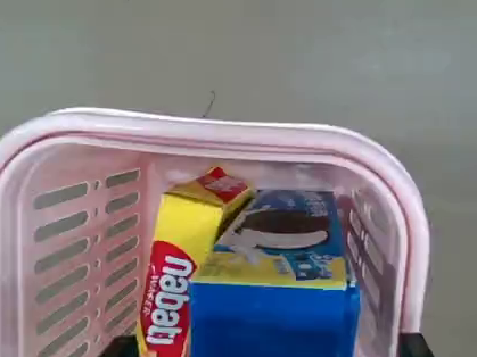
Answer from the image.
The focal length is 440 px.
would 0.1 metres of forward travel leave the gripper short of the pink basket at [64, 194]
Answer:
Nope.
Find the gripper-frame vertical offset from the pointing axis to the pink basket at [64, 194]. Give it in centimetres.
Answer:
3.9 centimetres up.
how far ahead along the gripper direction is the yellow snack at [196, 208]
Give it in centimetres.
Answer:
9.8 centimetres.
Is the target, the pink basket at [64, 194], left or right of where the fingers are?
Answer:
Left.
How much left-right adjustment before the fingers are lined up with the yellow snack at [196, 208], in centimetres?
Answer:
4.9 centimetres left.
